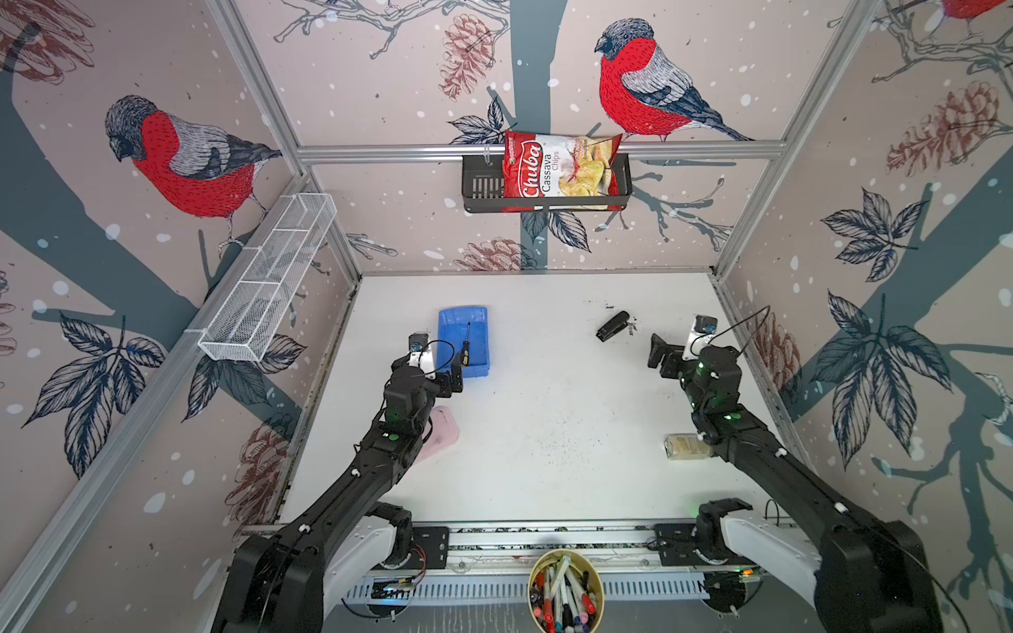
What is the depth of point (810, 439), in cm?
90.4
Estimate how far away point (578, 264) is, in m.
1.256
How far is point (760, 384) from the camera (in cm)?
100.0
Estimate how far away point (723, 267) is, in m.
1.233
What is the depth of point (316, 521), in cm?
46.0
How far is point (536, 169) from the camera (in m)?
0.893
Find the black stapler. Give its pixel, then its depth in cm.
(618, 323), 106.0 cm
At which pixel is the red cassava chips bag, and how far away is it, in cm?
(534, 164), 89.0 cm
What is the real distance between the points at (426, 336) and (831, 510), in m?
0.634
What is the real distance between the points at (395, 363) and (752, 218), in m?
1.038
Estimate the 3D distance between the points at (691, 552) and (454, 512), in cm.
48.2
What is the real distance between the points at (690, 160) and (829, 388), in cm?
62.7
